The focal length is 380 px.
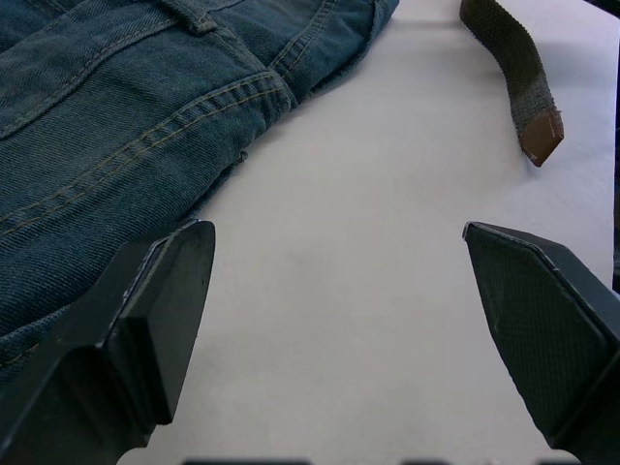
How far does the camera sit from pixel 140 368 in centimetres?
6.2

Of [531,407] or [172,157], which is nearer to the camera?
[531,407]

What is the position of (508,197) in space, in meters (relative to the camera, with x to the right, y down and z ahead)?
(0.110, -0.019, 0.210)

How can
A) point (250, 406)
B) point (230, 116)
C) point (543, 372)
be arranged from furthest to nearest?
point (230, 116) → point (250, 406) → point (543, 372)

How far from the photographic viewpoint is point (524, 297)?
7.4 cm

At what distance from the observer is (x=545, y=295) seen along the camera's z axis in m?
0.067

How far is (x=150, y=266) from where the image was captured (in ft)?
0.217

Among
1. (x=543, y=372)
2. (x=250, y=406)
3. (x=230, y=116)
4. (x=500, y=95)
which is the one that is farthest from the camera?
(x=500, y=95)

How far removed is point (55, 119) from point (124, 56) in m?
0.043

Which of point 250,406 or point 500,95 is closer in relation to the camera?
point 250,406

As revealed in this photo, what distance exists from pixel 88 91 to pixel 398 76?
190mm

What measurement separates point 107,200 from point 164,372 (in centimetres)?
10.1

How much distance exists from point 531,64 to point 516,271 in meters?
0.235

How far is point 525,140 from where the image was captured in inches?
9.07

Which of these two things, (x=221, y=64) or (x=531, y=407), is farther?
(x=221, y=64)

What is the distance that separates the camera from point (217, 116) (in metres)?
0.177

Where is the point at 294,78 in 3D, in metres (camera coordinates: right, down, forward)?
(-0.009, -0.087, 0.218)

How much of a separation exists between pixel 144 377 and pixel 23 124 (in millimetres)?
145

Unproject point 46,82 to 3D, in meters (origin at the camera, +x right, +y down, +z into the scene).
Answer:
(-0.116, -0.065, 0.167)

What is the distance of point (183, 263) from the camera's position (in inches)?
2.90

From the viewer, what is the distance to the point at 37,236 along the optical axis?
0.128 metres

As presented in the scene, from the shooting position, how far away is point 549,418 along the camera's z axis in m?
0.067

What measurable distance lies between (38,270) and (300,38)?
0.183 metres
